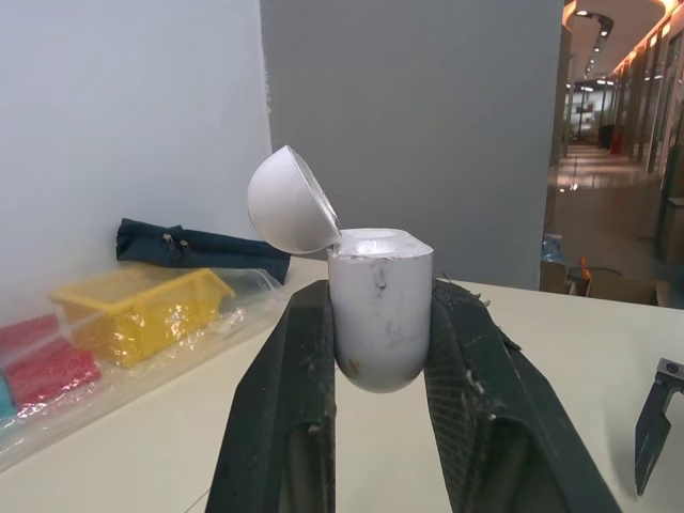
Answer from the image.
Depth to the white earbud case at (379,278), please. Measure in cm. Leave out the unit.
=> 8
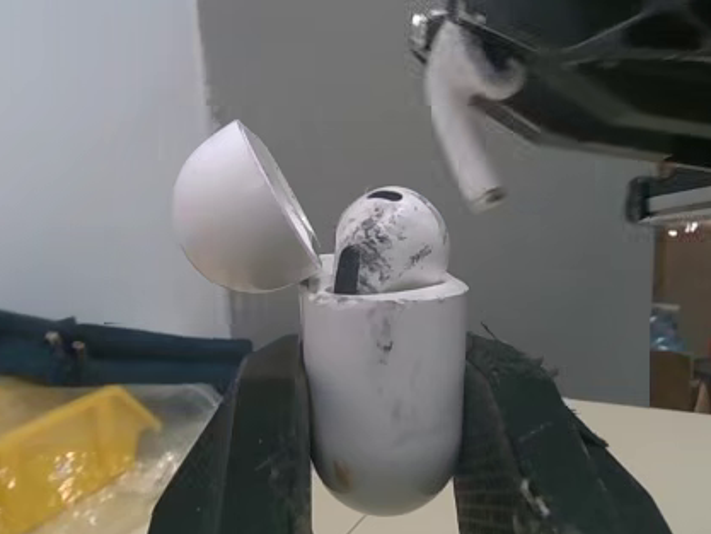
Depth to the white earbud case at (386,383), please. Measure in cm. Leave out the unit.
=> 8
